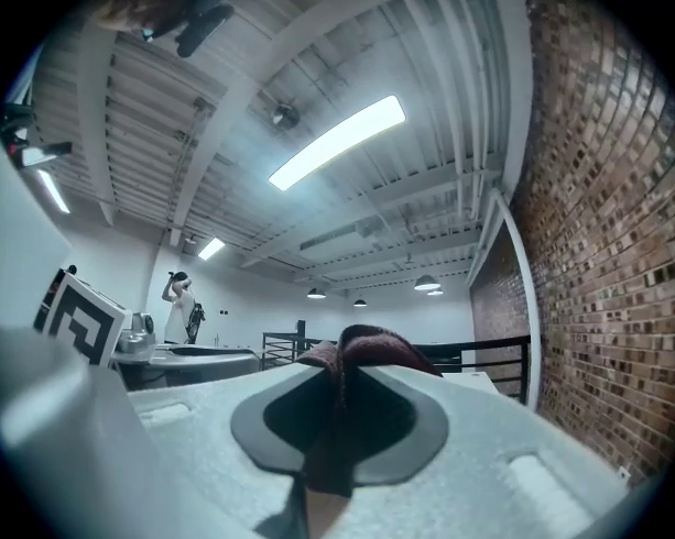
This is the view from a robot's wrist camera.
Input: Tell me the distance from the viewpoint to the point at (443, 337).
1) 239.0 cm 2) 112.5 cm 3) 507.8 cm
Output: 3) 507.8 cm
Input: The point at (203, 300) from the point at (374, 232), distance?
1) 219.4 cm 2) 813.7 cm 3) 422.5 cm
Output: 3) 422.5 cm
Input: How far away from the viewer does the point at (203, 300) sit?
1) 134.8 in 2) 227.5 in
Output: 1) 134.8 in
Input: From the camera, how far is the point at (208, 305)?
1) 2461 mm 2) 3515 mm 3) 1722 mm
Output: 2) 3515 mm
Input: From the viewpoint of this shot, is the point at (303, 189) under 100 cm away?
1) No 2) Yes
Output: 1) No
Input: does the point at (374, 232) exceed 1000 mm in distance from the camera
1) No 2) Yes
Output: 2) Yes
